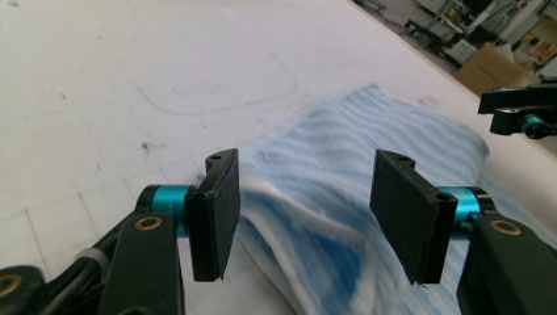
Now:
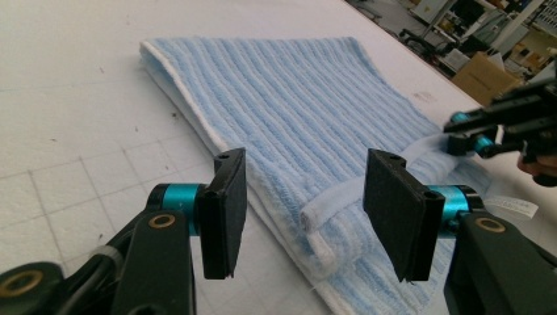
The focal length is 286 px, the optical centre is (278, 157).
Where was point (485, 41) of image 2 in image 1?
[493, 31]
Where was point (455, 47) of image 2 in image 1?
[462, 38]
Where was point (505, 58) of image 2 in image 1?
[514, 48]
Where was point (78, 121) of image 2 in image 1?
[28, 162]
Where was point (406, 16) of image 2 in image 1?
[412, 6]
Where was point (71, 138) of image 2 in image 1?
[18, 185]
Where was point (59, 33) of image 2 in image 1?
[17, 54]
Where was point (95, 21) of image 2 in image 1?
[61, 37]
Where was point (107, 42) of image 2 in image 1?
[73, 62]
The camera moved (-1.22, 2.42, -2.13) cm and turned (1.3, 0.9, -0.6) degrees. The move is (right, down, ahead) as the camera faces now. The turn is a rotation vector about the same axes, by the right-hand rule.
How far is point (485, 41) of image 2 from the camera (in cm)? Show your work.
In image 1: (493, 31)
Lens distortion: small
Without the rotation = (493, 31) rotated by (-1.3, -0.9, 0.6) degrees = (485, 42)
Shift in y = 42 - 41 = 1 px, too small to triangulate
Estimated depth ~ 305.0 cm
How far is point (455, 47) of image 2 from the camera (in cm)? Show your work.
In image 1: (462, 38)
Lens distortion: small
Without the rotation = (462, 38) rotated by (-1.3, -0.9, 0.6) degrees = (455, 49)
Shift in y = 49 - 47 = 2 px, too small to triangulate
Estimated depth ~ 314.2 cm
